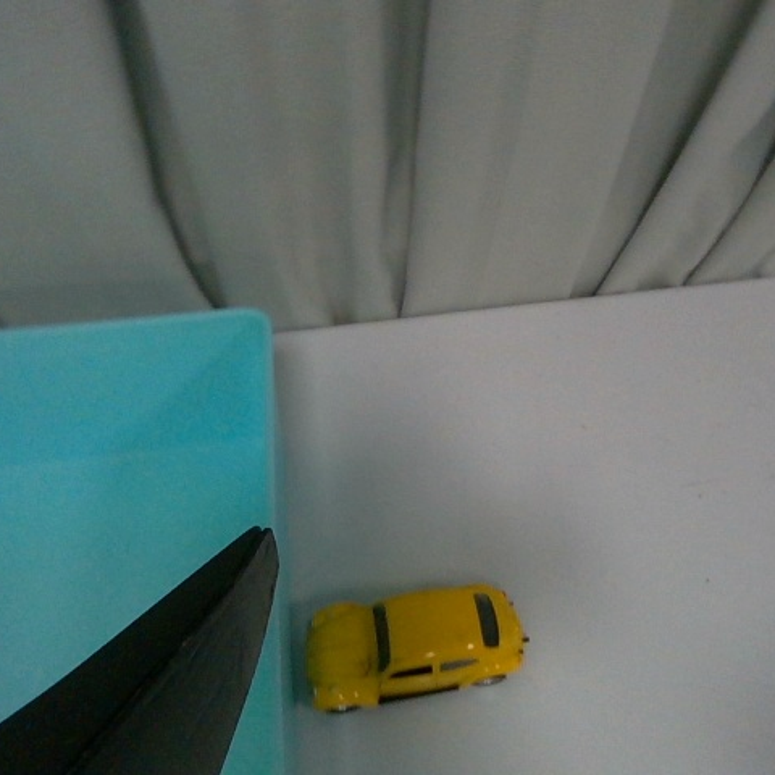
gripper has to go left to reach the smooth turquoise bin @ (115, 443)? Yep
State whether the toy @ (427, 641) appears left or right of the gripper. For the toy @ (427, 641), it's left.
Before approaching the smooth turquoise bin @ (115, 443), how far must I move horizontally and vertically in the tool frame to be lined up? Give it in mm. Move the gripper 206 mm left and 133 mm down.
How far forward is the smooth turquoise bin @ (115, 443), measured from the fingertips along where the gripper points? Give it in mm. 221 mm forward.
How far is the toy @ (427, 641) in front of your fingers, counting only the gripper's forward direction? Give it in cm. The toy @ (427, 641) is 11.8 cm ahead.
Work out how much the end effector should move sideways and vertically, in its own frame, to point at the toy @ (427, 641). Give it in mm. Aligning the claw with the toy @ (427, 641) in the end effector's frame takes 27 mm left and 171 mm down.
